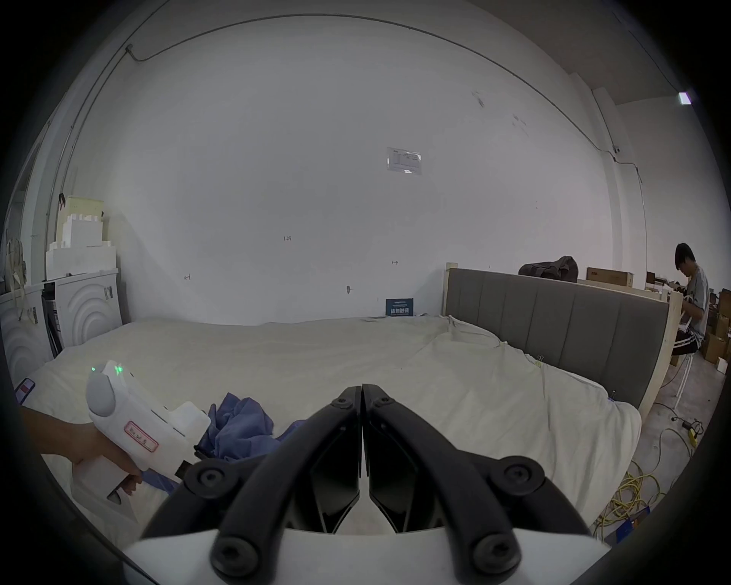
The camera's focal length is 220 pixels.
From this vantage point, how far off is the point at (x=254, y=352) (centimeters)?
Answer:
71.0 centimeters.
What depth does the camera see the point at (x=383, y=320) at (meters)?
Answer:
1.136 meters.
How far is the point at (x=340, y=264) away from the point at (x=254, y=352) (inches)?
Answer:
25.9 inches.
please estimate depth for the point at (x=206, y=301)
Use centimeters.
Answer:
104.1 centimeters.
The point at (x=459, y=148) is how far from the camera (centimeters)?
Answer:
120.7 centimeters.
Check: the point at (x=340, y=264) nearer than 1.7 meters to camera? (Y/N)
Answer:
Y.
